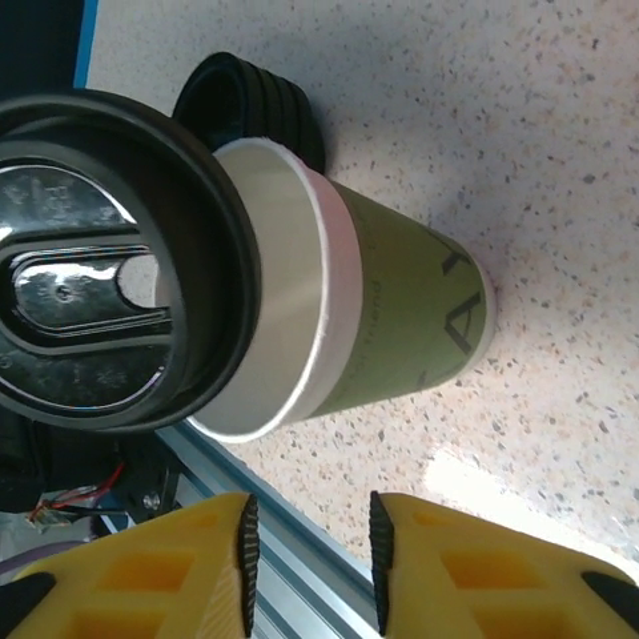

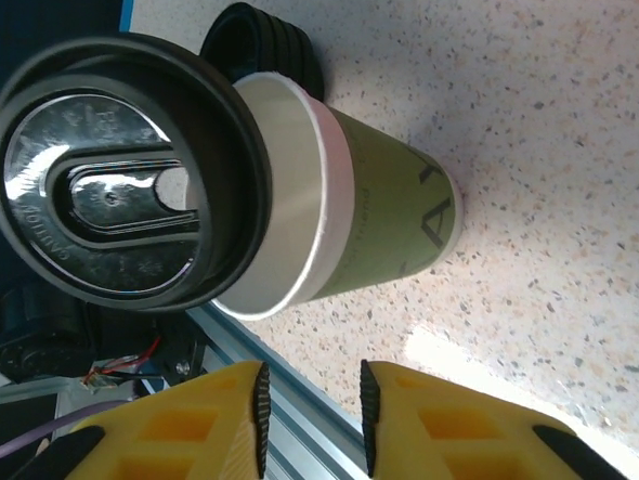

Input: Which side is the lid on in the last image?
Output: Left
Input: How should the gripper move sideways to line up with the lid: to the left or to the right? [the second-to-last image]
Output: Left
